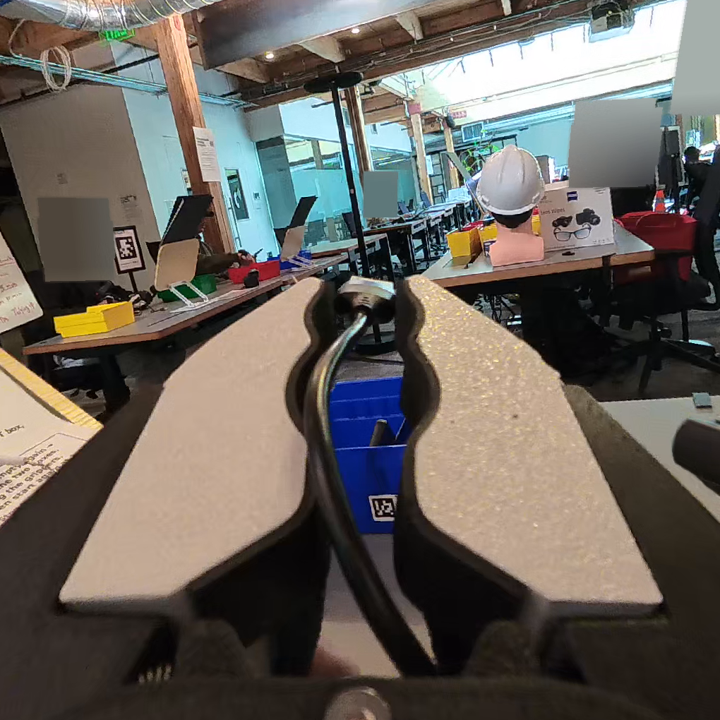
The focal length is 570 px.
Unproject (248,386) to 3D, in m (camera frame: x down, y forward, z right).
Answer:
(0.004, 0.093, -0.018)

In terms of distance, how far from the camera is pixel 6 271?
1.596m

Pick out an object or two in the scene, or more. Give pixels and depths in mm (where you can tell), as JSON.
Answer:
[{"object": "blue bin", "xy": [363, 446]}, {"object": "black USB plug", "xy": [363, 294], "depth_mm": 131}]

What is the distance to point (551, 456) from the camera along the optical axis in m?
0.081

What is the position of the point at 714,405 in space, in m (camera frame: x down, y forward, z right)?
(0.055, 0.727, 0.452)

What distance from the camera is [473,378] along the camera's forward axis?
9.5cm

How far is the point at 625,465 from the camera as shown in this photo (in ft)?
0.260

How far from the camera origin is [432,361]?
9.8 centimetres

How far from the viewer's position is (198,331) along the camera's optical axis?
2.699m

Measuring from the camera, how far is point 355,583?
0.086 m

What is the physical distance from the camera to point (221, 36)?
178.89 inches
